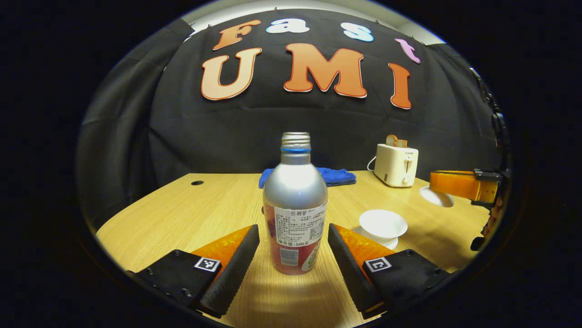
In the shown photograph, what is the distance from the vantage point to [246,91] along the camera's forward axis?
0.500 meters

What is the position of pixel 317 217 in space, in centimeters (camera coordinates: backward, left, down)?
(-12.1, -2.5, 5.2)

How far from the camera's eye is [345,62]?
442 mm

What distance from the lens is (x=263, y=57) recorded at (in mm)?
447

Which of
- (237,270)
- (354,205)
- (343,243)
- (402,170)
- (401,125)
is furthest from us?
(401,125)

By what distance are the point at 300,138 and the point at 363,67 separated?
678mm

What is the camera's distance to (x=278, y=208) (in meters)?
0.117

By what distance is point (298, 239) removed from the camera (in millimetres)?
122

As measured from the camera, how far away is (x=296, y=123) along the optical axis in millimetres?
552

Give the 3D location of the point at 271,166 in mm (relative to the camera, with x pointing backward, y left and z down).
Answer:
(-621, 79, 4)

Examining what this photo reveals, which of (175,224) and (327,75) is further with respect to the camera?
(327,75)

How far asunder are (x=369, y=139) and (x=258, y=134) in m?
0.494

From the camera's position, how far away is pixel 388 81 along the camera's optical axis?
18.97 inches

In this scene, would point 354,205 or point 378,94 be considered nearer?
point 354,205

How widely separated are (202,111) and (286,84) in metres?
0.385

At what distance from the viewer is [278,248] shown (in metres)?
0.134

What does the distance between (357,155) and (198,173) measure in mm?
768
